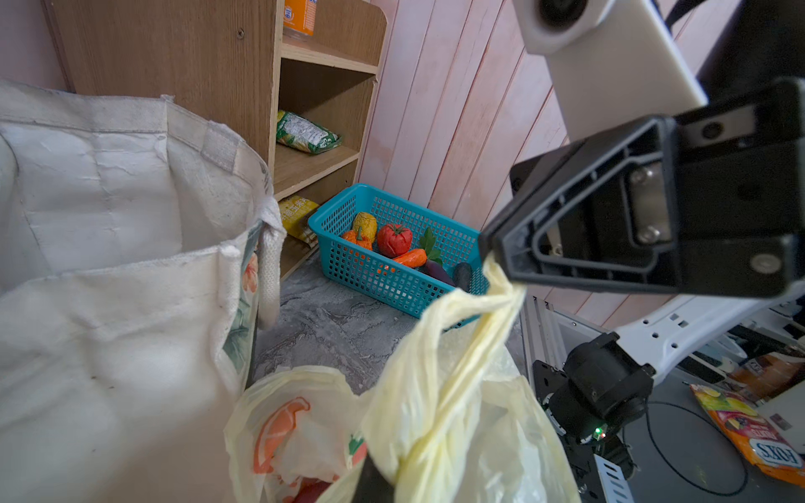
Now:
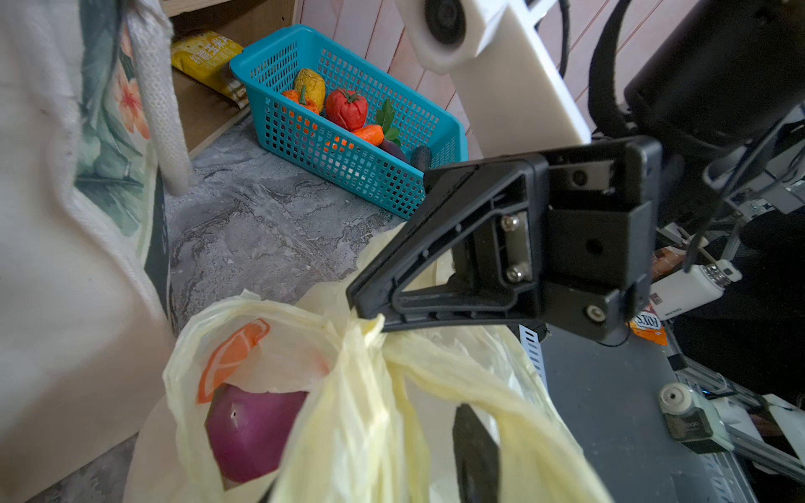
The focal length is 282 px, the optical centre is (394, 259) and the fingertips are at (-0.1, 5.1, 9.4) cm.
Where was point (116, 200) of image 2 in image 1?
[235, 346]
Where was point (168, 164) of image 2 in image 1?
[266, 310]
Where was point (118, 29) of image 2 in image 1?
[257, 241]
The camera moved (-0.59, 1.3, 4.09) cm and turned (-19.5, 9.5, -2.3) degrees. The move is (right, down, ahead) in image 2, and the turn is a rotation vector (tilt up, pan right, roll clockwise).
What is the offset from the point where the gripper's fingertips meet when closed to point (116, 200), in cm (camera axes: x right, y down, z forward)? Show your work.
In image 1: (235, 346)
Lens distortion: small
Corrected for the turn = (235, 346) rotated by (19.5, -9.5, 2.3) degrees = (174, 244)
Disparity in x = 174 - 116 = 58 px
Pixels from centre = 174 - 394 = -220 px
Depth = (focal length * move right - pixels from centre * move ahead) / disparity = (282 * (-0.59) - (-220) * 4.09) / 58 = (-166.38 - (-899.8)) / 58 = 733.42 / 58 = 12.6 cm
Right of the camera: about -12.4 cm
Down from the camera: about -2.5 cm
Offset = (right, down, depth) - fingertips = (-12.4, -2.5, 12.6) - (-0.1, 5.1, 9.4) = (-12.3, -7.6, 3.2) cm
Between the fingers? no
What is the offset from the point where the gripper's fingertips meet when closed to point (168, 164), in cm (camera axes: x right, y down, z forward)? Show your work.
In image 1: (266, 310)
Lens distortion: small, but non-square pixels can throw off triangulation
Estimated depth: about 17.1 cm
Right of the camera: about -13.7 cm
Down from the camera: about -5.4 cm
Offset = (right, down, depth) - fingertips = (-13.7, -5.4, 17.1) - (-0.1, 5.1, 9.4) = (-13.6, -10.5, 7.7) cm
Between the fingers? no
